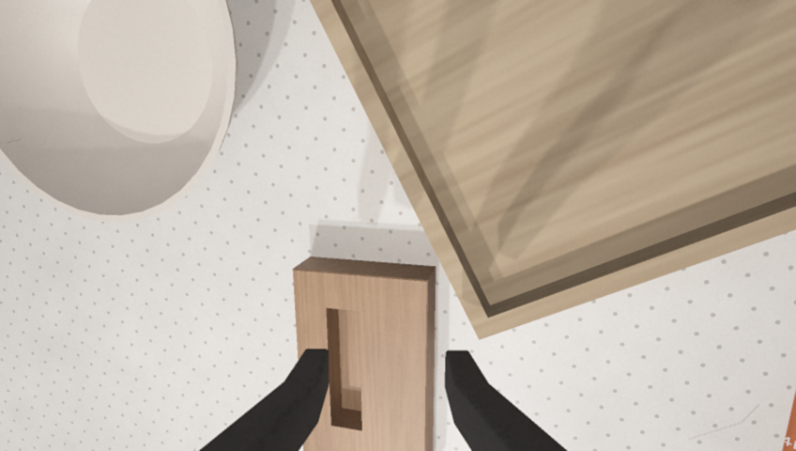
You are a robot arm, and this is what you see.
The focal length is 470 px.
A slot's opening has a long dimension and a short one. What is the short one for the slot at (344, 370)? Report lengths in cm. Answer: 1.5 cm
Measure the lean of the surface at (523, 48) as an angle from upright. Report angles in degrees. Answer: 90°
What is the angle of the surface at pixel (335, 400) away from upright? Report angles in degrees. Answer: 0°
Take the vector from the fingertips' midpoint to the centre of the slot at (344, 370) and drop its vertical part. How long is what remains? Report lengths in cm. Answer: 3.5 cm
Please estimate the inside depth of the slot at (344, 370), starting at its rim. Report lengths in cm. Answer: 1.3 cm
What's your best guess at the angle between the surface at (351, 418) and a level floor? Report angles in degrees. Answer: 90°
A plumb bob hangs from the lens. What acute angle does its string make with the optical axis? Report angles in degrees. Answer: 20°
